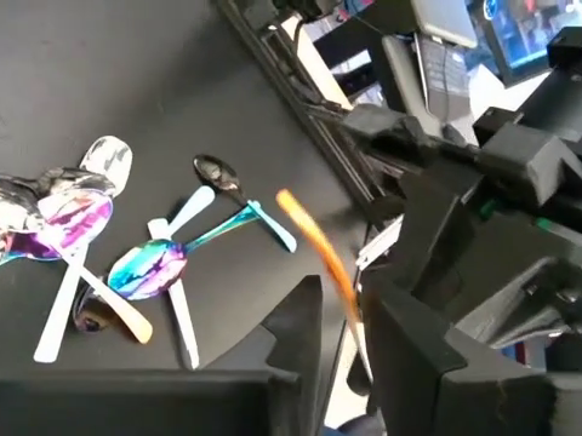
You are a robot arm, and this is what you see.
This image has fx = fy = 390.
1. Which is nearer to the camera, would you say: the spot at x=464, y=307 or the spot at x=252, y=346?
spot at x=252, y=346
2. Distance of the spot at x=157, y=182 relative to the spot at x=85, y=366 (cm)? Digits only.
16.7
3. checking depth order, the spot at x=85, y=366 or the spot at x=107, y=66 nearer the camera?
spot at x=85, y=366
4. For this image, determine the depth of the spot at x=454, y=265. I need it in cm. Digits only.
11.9
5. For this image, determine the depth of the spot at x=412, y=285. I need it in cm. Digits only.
12.6
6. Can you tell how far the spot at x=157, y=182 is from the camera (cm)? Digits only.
37.2
